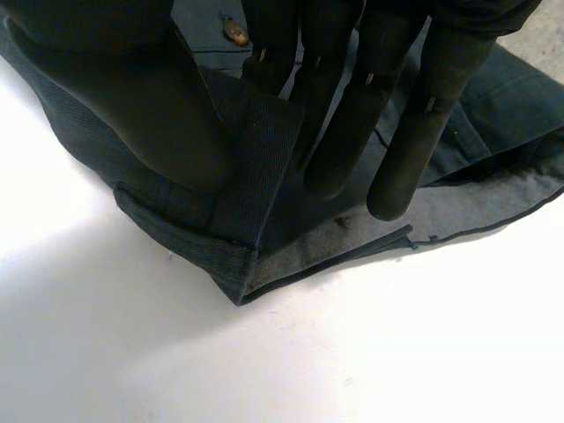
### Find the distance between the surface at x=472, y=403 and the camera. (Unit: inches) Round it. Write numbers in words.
seven inches

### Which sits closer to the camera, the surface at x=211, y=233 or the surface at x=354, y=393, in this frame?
the surface at x=211, y=233

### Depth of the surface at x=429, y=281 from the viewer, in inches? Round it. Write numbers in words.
eight inches

